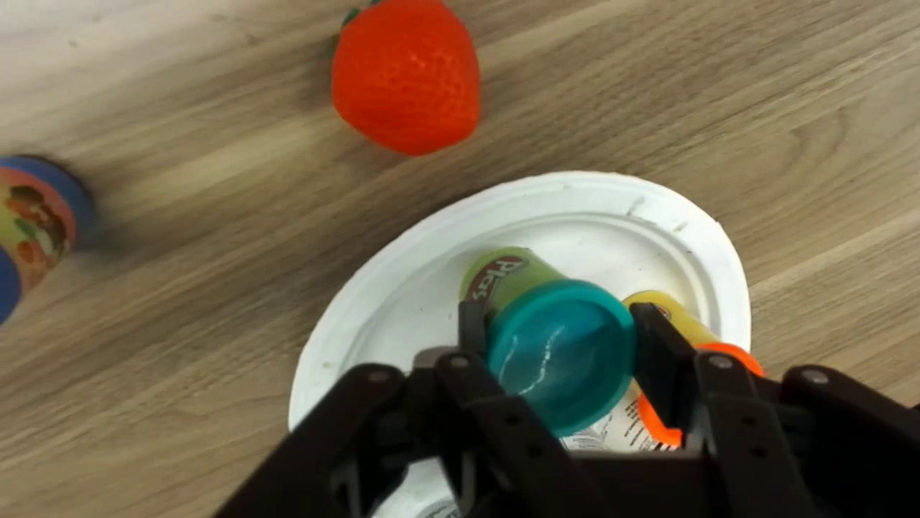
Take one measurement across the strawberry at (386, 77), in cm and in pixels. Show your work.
True size ≈ 4.2 cm
Edge pixels: (332, 77), (479, 77)
Apparent size = 479 − 332 = 147 px
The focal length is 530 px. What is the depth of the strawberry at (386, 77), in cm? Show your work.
Distance from the camera = focal length × true size ÷ apparent size = 530 × 4.2 ÷ 147 = 15.1 cm
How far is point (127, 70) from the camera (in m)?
0.162
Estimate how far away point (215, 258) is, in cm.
19.5
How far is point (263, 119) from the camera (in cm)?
17.8
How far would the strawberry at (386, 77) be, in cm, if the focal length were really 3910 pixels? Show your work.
Distance from the camera = focal length × true size ÷ apparent size = 3910 × 4.2 ÷ 147 = 111.7 cm
